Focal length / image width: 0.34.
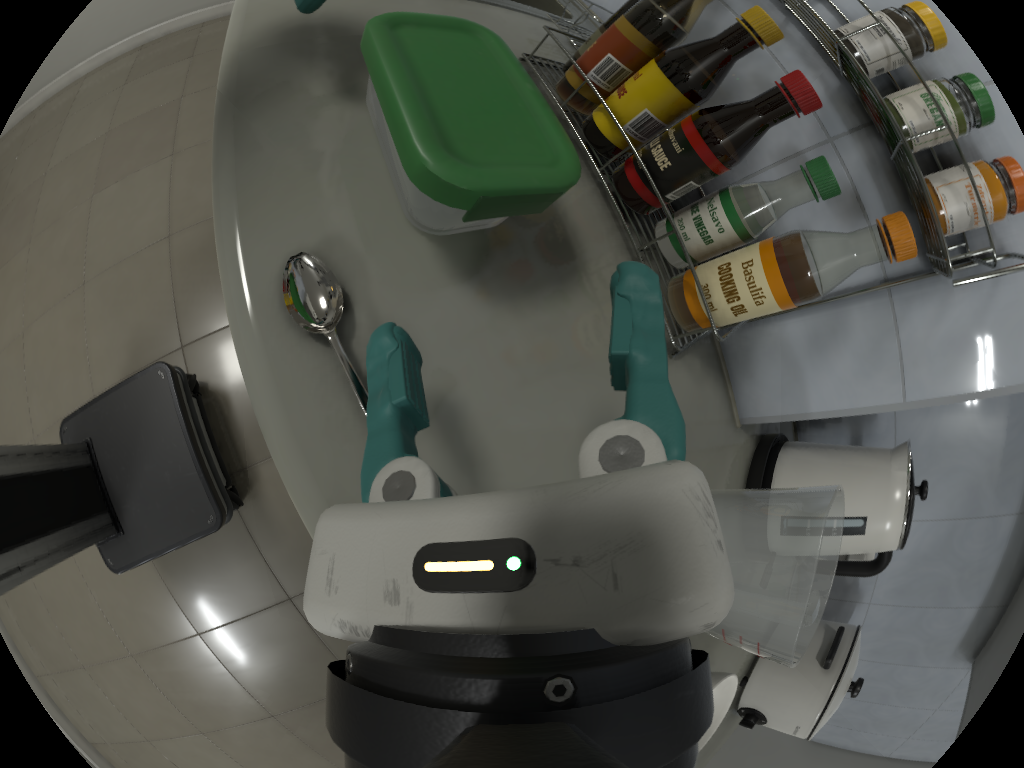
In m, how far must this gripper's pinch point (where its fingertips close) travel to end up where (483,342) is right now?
0.075

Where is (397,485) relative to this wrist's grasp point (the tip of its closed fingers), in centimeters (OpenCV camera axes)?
(-2.5, 4.9, -4.6)

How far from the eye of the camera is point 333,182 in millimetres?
158

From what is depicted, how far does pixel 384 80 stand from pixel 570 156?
0.106 m

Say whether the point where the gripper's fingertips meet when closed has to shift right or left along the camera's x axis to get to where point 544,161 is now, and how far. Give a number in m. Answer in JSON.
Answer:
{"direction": "right", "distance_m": 0.018}

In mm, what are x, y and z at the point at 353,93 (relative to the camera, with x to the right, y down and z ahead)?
(-114, -210, 166)

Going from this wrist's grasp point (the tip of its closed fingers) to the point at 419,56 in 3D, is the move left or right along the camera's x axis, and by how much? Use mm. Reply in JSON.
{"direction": "left", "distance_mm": 50}

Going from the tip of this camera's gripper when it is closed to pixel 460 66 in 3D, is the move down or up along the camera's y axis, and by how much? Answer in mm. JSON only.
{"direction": "up", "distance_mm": 156}

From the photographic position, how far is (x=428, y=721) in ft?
0.074

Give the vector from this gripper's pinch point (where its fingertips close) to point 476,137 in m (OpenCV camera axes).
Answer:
(-0.015, -0.092, 0.013)

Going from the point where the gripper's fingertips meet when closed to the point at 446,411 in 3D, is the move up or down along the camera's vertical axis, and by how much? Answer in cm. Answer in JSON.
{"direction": "down", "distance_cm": 4.0}

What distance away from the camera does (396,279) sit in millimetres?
173

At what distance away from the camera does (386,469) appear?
7.9 cm

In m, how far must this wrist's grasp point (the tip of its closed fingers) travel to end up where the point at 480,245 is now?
0.102

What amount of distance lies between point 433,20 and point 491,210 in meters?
0.159

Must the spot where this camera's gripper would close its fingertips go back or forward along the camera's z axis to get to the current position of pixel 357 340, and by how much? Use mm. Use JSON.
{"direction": "forward", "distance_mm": 40}

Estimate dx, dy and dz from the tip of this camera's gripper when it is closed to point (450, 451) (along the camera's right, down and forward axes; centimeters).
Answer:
(-3.1, 6.1, 5.7)

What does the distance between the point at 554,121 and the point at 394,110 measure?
9.2 centimetres

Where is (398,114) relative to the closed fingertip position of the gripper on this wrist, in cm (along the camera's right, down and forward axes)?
(-4.9, -9.4, -0.7)

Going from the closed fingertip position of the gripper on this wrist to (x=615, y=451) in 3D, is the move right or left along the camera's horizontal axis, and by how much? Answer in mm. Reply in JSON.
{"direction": "right", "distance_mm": 22}
